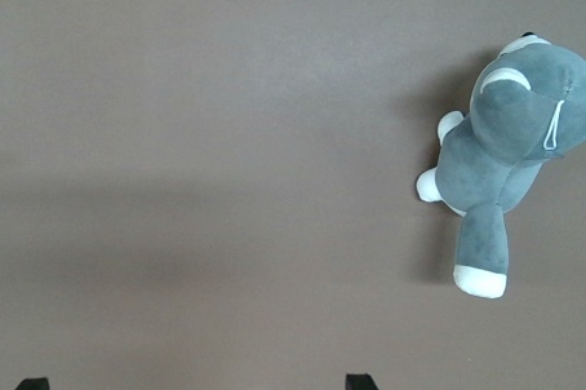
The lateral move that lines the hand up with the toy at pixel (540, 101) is 29.1 centimetres right.
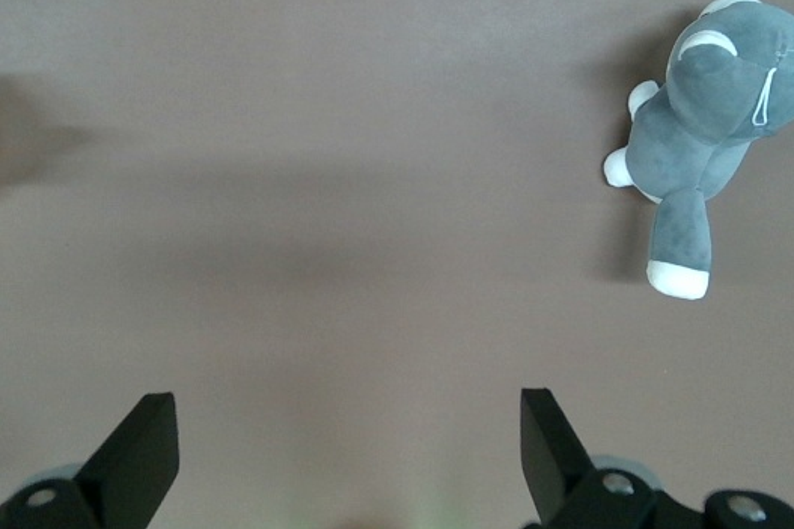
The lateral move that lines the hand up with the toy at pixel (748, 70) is 29.1 centimetres right.
